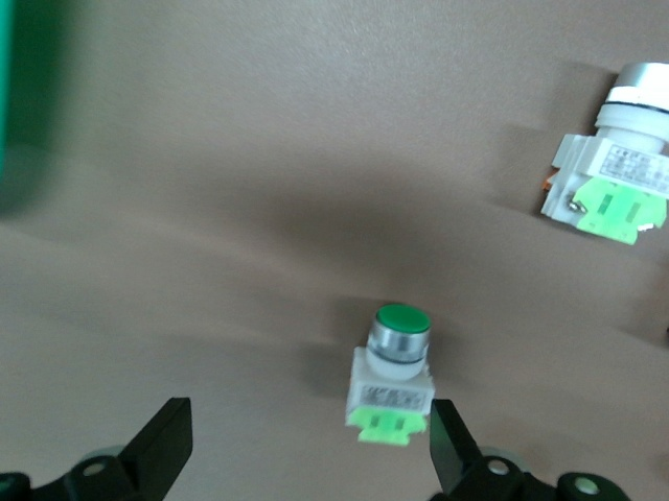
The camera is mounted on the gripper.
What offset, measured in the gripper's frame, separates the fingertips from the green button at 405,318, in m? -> Right 0.042 metres, up 0.029 metres and forward 0.033 metres
